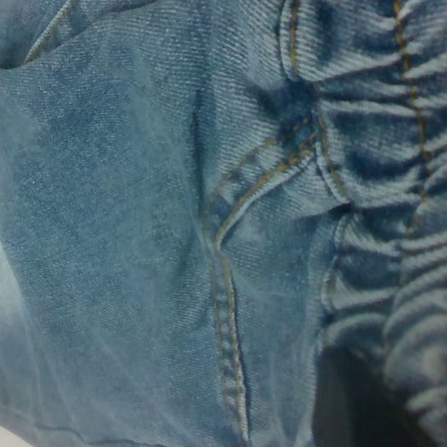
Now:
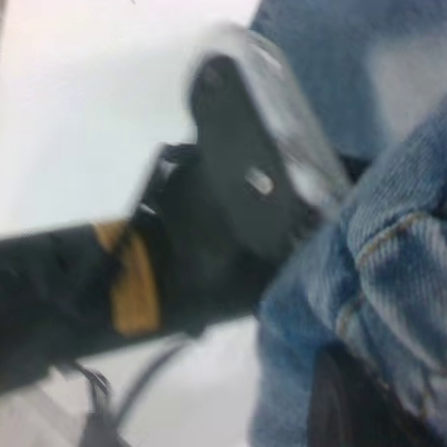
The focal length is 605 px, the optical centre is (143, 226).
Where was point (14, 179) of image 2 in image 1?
out of view
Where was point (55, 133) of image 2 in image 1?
out of view
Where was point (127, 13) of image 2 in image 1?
out of view
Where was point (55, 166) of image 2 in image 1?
out of view
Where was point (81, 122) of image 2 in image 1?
out of view
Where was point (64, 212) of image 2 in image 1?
out of view
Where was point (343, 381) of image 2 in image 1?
on the gripper
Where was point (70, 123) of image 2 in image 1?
out of view
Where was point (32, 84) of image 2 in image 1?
out of view
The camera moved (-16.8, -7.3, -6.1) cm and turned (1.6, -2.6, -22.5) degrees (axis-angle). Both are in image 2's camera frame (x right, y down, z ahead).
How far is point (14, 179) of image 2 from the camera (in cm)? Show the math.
In image 1: out of view, so can't triangulate
Estimated depth: about 84.1 cm
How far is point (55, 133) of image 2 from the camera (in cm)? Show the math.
In image 1: out of view, so can't triangulate
Estimated depth: about 74.8 cm
